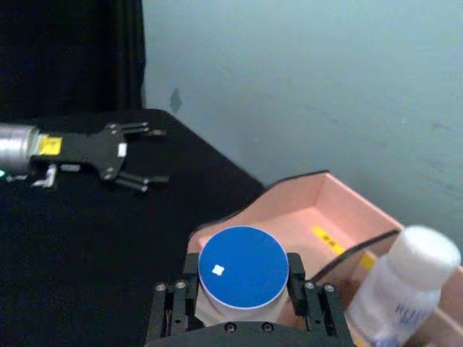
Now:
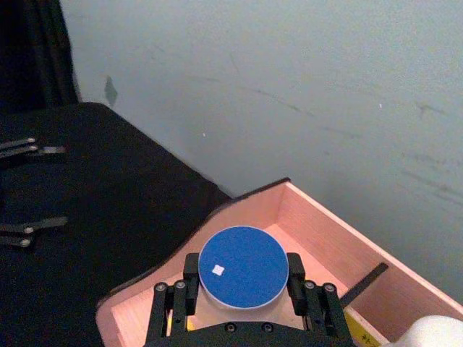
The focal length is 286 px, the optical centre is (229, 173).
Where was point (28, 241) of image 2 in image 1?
[145, 188]
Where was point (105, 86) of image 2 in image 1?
[172, 96]
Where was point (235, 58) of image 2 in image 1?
[290, 80]
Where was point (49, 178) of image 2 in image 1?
[130, 163]
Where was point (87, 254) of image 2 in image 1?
[162, 220]
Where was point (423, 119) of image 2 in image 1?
[434, 133]
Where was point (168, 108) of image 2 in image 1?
[226, 117]
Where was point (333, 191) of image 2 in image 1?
[362, 189]
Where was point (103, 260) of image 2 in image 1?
[174, 225]
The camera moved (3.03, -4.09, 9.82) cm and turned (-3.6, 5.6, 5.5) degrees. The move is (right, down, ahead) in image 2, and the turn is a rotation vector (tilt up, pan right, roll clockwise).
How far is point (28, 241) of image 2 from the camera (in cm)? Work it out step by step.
Match in image 1: (145, 188)
Lens distortion: small
Corrected for the turn = (145, 188) rotated by (3.6, -5.6, -5.5) degrees = (115, 180)
Disparity in x = 115 - 28 = 87 px
Pixels from centre = 115 - 229 = -114 px
Depth = (focal length × move right - pixels from centre × move ahead) / disparity = (286 × 3.03 - (-114) × 9.82) / 87 = (866.58 - (-1119.48)) / 87 = 1986.06 / 87 = 22.8 cm
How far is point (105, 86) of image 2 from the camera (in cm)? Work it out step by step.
Match in image 1: (172, 96)
Lens distortion: small
Corrected for the turn = (172, 96) rotated by (3.6, -5.6, -5.5) degrees = (132, 82)
Disparity in x = 132 - 105 = 27 px
Pixels from centre = 132 - 229 = -97 px
Depth = (focal length × move right - pixels from centre × move ahead) / disparity = (286 × 3.03 - (-97) × 9.82) / 27 = (866.58 - (-952.54)) / 27 = 1819.12 / 27 = 67.4 cm
